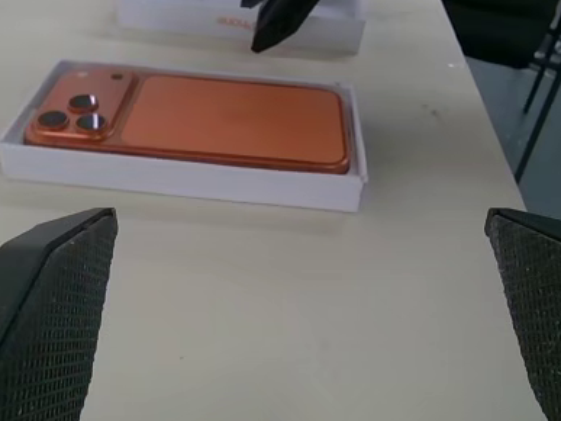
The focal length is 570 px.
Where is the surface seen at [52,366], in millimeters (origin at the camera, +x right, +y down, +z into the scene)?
(-29, 20, 73)

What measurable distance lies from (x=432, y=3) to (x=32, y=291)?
0.512 meters

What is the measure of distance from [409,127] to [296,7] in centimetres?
10.2

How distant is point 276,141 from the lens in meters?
0.280

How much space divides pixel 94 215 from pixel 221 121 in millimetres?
202

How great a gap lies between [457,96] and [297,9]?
121 mm

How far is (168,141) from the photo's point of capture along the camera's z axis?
0.271 metres

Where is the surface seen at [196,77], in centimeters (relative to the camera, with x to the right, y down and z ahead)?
(-4.8, -7.6, 32.2)

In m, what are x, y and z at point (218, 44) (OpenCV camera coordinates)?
(-0.044, -0.119, 0.400)

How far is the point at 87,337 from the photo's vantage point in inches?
3.44

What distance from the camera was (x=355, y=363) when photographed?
0.209 meters

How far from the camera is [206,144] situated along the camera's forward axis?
27.2cm

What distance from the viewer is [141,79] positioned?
0.314m

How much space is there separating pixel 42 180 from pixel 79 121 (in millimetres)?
34

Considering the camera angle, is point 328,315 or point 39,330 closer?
point 39,330

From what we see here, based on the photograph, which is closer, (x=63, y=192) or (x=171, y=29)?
(x=63, y=192)

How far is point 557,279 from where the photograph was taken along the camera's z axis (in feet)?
0.274

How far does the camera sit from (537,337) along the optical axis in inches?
3.54

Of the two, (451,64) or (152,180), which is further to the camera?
(451,64)

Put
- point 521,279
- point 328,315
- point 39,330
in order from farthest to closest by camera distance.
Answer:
point 328,315
point 521,279
point 39,330

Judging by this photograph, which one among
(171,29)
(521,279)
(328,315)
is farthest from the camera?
(171,29)

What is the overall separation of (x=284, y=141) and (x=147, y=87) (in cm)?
8.7

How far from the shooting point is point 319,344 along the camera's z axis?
0.214m
